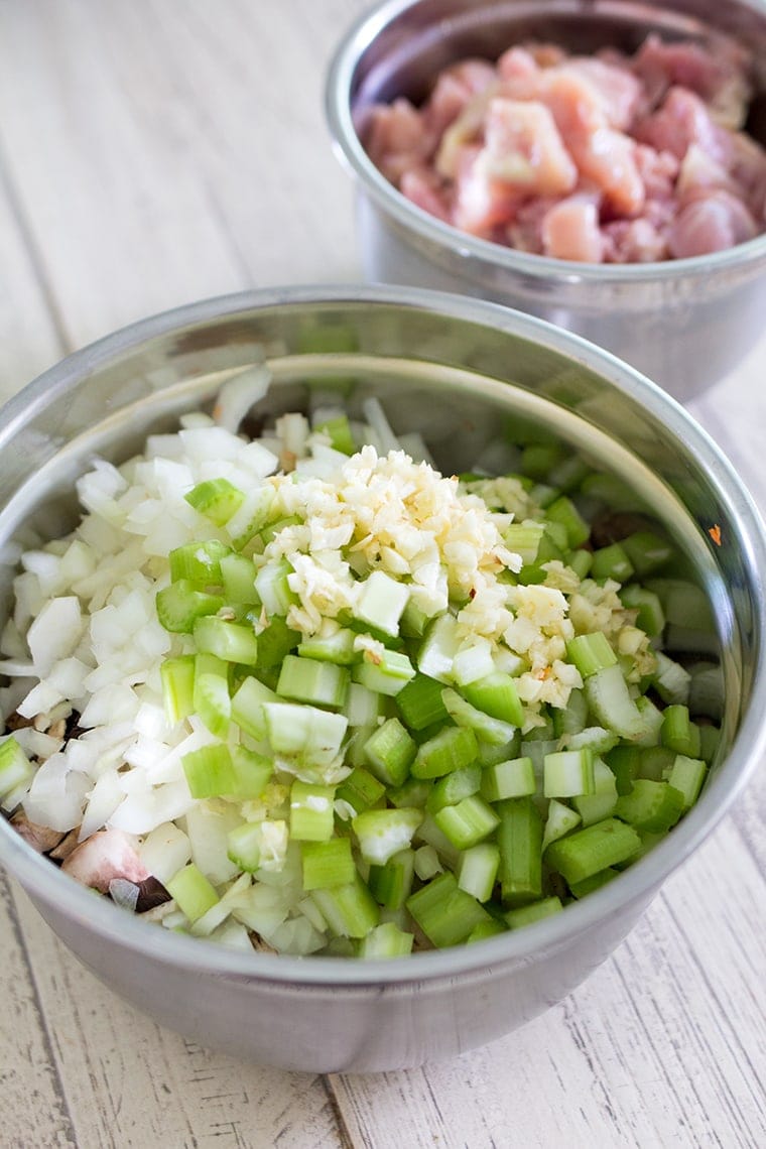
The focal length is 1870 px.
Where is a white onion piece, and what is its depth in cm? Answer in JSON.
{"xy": [54, 632], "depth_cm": 42.6}
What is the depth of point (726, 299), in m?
0.49
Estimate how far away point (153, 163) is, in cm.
59.1
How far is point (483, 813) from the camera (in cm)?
39.8
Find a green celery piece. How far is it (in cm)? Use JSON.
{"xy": [519, 851], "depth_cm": 39.8}
